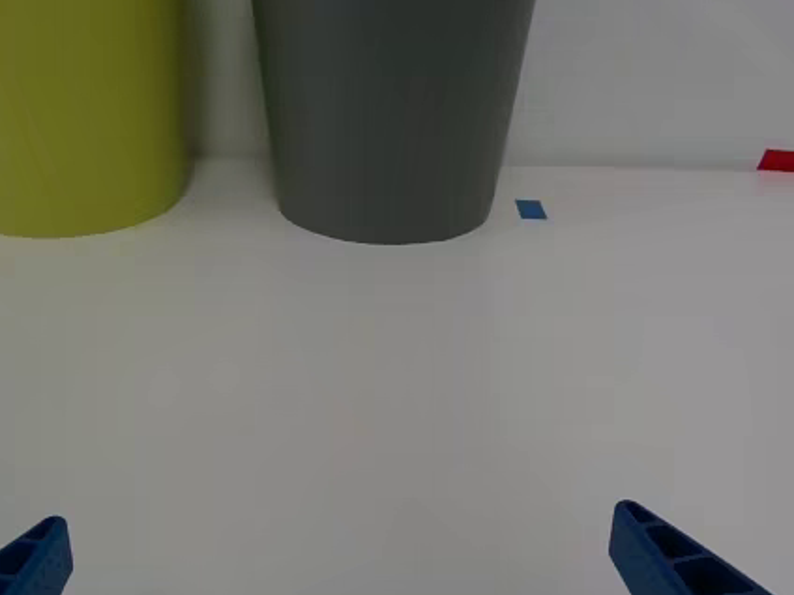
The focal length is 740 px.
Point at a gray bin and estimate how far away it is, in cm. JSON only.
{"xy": [392, 19], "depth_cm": 40.1}
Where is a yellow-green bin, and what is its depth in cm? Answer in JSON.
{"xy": [44, 19], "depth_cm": 41.1}
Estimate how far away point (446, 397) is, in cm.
33.7
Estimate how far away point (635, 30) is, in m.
0.573
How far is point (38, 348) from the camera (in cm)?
36.6
